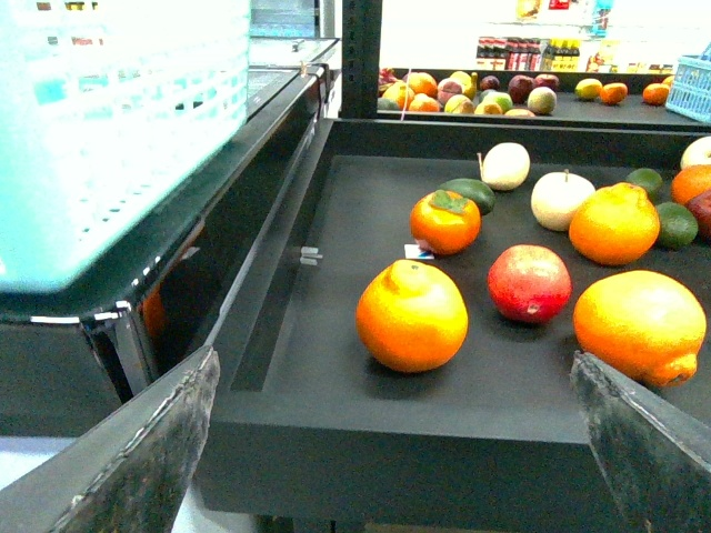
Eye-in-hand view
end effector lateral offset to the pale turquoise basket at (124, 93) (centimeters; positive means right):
-12.0
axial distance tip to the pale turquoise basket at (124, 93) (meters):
0.150
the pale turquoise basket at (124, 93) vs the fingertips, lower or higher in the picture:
higher
